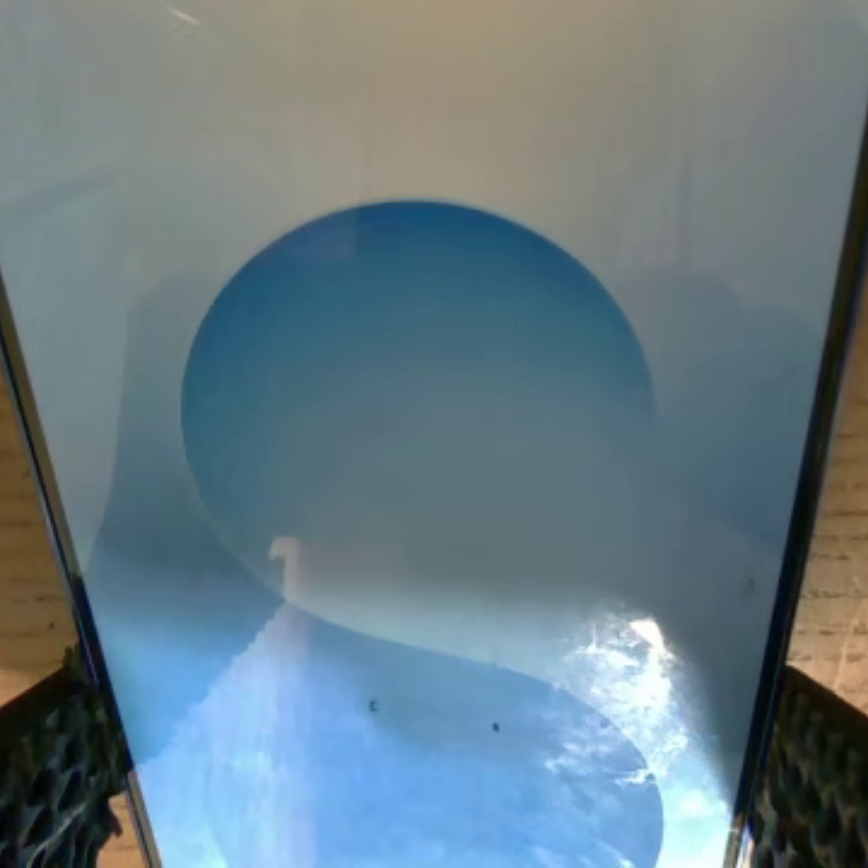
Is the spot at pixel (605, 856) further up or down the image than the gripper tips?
down

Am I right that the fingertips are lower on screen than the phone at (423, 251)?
yes

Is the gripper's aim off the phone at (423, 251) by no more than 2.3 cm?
no

